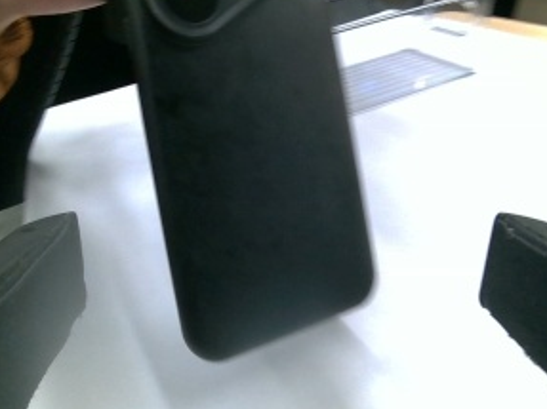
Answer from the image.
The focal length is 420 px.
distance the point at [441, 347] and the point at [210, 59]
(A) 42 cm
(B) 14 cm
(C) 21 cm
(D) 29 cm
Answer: B
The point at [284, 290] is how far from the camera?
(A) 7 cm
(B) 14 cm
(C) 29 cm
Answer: B
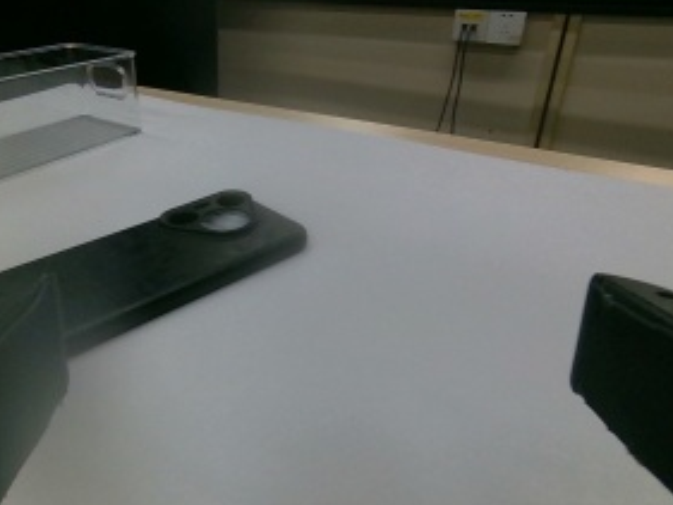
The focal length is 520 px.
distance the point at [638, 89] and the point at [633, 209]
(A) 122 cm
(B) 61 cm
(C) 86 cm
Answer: A
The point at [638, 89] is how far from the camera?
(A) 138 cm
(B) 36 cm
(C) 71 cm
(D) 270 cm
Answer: A
